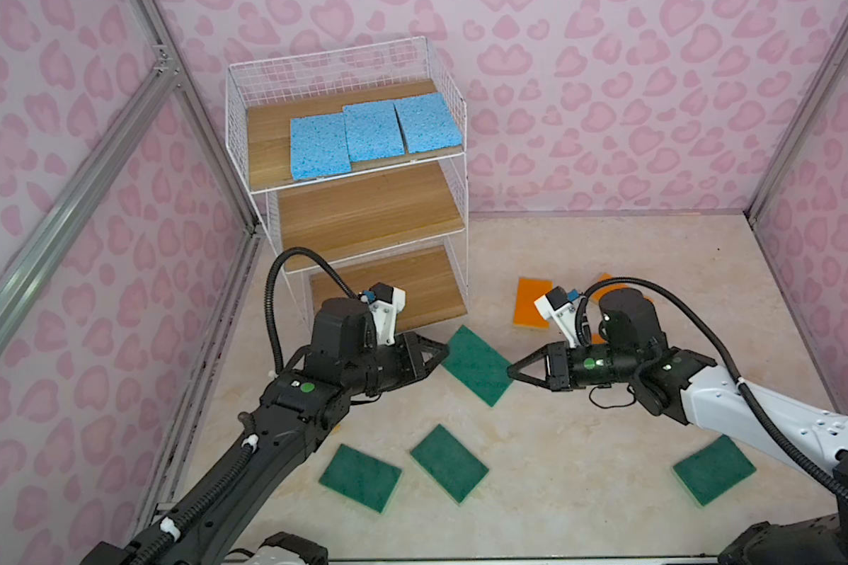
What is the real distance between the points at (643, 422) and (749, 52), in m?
0.696
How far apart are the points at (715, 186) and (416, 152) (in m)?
0.794
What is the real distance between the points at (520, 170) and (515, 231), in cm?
13.8
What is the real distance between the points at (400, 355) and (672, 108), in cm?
74.6
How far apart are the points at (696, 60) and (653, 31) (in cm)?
10.5
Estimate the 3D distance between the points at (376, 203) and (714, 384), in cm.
60.0
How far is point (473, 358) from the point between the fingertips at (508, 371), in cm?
5.6
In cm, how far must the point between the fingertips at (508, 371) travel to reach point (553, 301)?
12.4
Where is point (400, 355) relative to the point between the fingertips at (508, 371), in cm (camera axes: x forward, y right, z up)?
-7.5, -15.0, 3.7
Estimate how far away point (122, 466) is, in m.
0.842
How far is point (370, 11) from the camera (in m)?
0.915
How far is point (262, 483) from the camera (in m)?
0.504
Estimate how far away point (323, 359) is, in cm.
62.6
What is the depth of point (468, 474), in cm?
84.6
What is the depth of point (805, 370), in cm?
98.2
